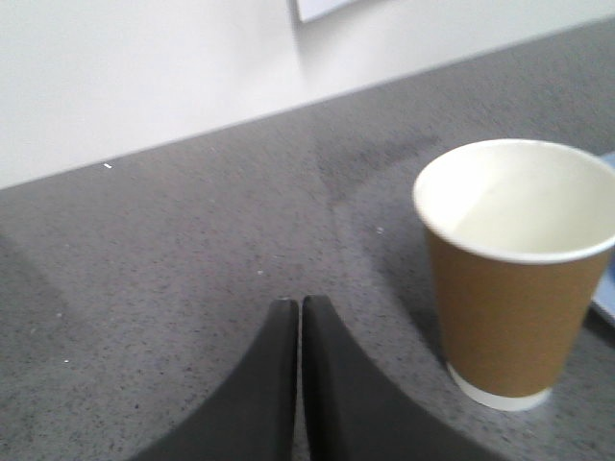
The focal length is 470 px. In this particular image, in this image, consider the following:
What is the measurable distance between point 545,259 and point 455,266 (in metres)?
0.04

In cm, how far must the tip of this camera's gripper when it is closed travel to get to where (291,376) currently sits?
3.4

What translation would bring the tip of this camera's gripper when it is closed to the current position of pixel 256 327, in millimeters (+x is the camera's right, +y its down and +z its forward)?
(-31, 55, 222)

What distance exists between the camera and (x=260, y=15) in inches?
21.38

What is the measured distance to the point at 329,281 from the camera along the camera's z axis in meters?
0.36

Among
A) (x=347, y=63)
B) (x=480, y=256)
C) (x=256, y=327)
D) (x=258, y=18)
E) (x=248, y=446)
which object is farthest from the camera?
(x=347, y=63)

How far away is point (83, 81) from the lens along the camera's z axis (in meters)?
0.54

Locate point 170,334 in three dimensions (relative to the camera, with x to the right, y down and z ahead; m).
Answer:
(-0.094, 0.093, 0.353)

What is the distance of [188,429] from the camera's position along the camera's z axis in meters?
0.07

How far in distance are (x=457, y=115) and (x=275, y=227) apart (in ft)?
0.80

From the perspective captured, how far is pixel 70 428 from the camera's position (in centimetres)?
30.7

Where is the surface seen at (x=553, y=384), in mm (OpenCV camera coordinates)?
(146, 100, 275)

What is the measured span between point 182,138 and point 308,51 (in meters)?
0.19

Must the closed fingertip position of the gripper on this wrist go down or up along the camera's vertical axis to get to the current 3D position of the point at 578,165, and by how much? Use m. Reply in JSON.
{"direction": "up", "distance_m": 0.051}

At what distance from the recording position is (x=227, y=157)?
541 millimetres

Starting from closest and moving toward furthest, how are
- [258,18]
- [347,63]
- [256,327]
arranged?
[256,327] < [258,18] < [347,63]

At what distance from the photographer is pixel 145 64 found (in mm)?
544

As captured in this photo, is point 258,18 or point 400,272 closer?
point 400,272

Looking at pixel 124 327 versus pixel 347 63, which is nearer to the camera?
pixel 124 327

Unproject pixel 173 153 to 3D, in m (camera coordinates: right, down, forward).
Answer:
(-0.151, -0.069, 0.575)

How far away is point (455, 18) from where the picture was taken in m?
0.60

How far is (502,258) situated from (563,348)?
0.258 feet

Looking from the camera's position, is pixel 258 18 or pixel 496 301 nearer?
pixel 496 301

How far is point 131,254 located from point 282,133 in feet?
0.75

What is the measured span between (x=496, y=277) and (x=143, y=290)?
29.2 centimetres

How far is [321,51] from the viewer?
583mm

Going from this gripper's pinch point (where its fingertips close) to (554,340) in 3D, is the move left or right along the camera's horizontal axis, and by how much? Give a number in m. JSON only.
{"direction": "right", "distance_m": 0.116}
